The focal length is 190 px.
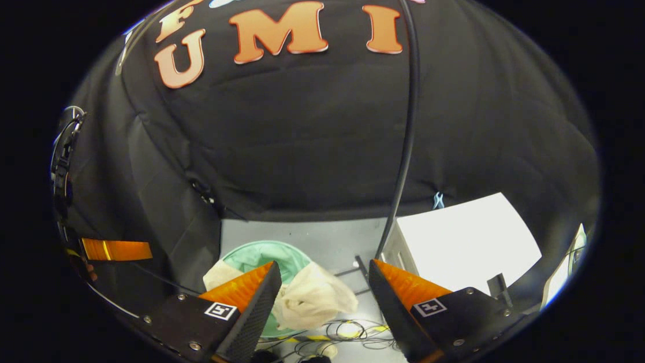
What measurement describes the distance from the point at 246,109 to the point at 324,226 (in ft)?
3.117

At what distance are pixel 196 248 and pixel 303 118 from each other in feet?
3.529

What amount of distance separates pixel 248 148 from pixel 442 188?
1164 mm

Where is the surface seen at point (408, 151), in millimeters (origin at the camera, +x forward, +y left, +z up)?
(337, -172, 68)

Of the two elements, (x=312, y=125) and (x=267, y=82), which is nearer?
(x=267, y=82)

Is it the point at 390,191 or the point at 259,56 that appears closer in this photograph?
the point at 259,56

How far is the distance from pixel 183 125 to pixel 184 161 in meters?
0.246

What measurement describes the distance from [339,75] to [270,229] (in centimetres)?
115.0

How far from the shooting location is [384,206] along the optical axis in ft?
3.722

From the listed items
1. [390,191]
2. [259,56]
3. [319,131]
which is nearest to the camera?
[259,56]

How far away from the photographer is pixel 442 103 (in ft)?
2.158

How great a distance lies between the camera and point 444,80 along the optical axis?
1.900ft

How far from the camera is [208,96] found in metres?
0.619

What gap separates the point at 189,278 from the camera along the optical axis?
28.84 inches

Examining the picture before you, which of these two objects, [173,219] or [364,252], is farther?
[364,252]

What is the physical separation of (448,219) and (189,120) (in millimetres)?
1201

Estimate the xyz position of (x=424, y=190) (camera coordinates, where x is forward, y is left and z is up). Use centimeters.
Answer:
(103.3, -63.8, -6.2)

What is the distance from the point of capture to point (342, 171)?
0.932 m

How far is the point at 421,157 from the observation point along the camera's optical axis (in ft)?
2.858

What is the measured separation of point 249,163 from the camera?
89.0 cm

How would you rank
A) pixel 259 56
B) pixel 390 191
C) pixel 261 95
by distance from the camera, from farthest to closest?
pixel 390 191, pixel 261 95, pixel 259 56

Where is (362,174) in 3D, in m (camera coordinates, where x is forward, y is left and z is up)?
(0.948, -0.212, 0.040)

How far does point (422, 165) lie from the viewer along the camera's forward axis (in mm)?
906
